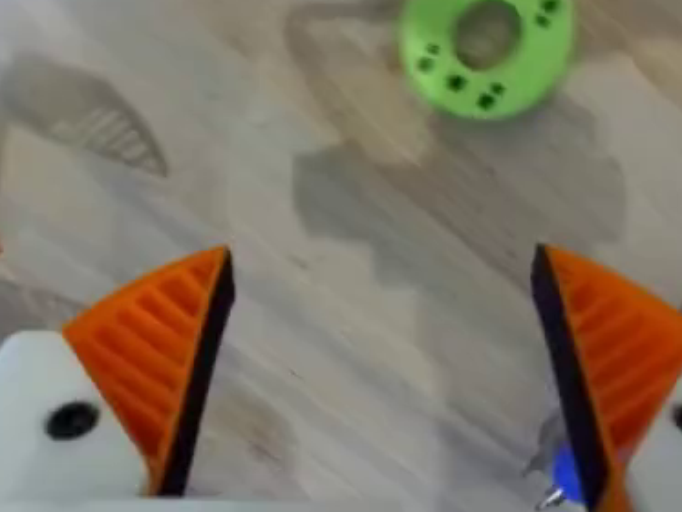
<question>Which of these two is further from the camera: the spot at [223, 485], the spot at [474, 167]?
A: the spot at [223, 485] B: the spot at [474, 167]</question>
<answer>A</answer>
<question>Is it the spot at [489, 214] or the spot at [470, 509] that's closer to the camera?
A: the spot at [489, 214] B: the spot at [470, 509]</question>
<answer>A</answer>
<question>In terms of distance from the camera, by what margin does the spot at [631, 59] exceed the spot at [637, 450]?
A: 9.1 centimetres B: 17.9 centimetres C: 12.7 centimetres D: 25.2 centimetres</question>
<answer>D</answer>
